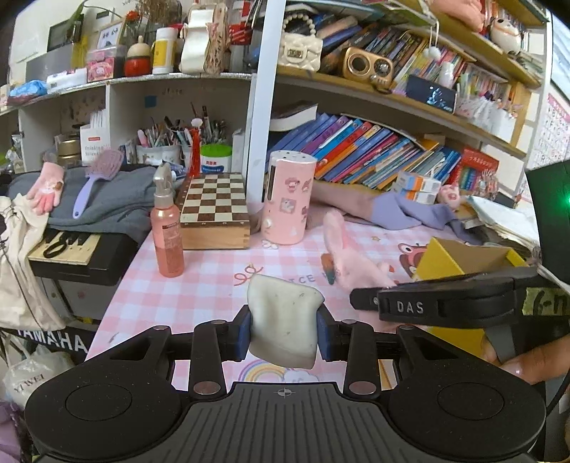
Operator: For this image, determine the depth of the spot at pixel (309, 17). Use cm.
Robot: Approximately 45.7 cm.
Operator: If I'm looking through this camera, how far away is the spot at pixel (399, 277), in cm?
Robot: Roughly 47.7 cm.
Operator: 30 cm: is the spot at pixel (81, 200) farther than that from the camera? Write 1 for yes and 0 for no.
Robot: 1
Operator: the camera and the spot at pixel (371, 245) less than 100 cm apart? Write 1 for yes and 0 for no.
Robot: 1
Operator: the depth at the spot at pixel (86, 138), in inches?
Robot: Looks like 23.2 in.
